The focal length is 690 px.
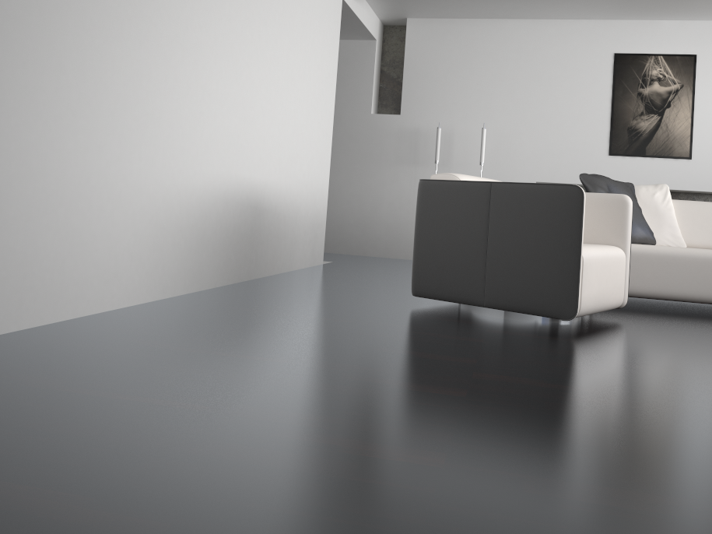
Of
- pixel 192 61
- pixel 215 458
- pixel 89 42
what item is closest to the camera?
pixel 215 458

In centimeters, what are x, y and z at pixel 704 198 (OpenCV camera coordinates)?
(340, -66, 658)

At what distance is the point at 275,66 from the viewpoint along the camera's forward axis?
429 centimetres

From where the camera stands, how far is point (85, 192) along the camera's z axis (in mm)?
2587

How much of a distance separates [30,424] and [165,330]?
1.06 m

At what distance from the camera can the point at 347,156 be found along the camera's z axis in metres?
7.11

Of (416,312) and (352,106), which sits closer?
(416,312)

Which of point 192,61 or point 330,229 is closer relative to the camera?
point 192,61

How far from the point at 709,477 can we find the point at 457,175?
90.3 inches

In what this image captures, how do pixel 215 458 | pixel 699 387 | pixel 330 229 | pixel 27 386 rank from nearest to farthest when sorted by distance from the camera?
1. pixel 215 458
2. pixel 27 386
3. pixel 699 387
4. pixel 330 229

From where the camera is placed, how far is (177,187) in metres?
3.26

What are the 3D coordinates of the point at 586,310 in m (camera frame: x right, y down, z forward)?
(1.06, 0.20, 3.17)

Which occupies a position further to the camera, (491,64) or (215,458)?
(491,64)

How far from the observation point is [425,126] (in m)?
6.90

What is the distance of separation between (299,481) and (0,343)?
1323 mm

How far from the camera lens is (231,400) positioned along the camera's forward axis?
5.62 ft

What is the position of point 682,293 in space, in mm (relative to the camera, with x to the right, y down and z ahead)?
(1978, 157, 4164)

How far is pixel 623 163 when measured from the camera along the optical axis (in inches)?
255

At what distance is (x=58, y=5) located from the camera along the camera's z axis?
230 centimetres

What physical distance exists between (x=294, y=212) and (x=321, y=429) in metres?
3.50

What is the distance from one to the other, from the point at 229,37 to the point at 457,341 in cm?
208

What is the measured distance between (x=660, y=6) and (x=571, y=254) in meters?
4.05

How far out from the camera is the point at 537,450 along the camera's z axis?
1.50 m
